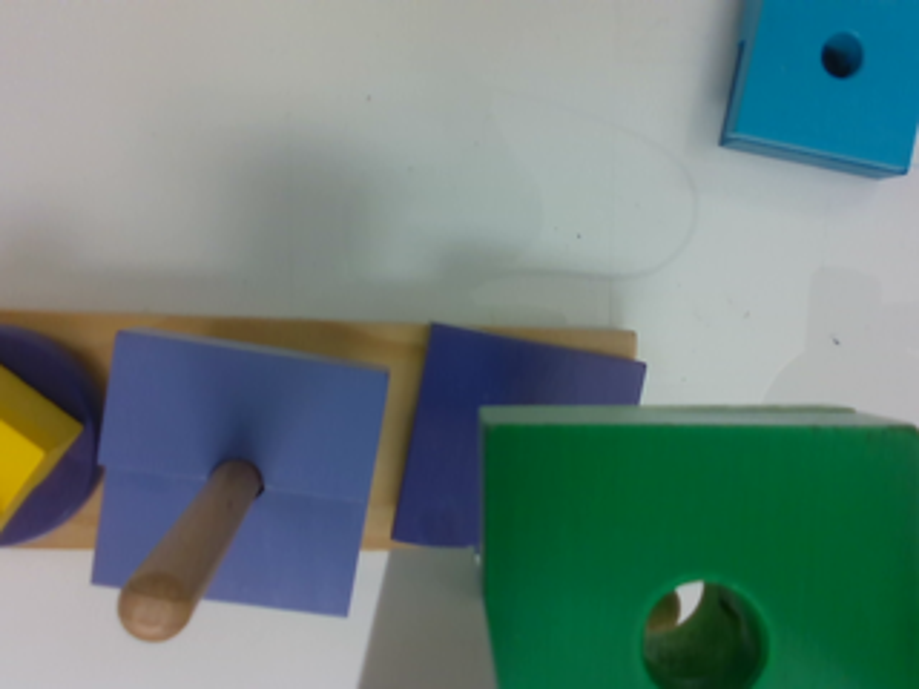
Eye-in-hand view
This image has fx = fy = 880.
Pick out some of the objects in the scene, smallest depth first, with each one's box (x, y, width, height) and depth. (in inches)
- purple block: [92, 330, 296, 284]; 9.8 in
- blue block: [92, 471, 273, 146]; 10.5 in
- yellow block: [0, 367, 83, 164]; 10.9 in
- purple block: [0, 327, 101, 218]; 11.8 in
- purple block: [393, 324, 253, 224]; 12.0 in
- blue block: [721, 0, 198, 178]; 12.8 in
- wooden peg board: [0, 310, 638, 238]; 12.8 in

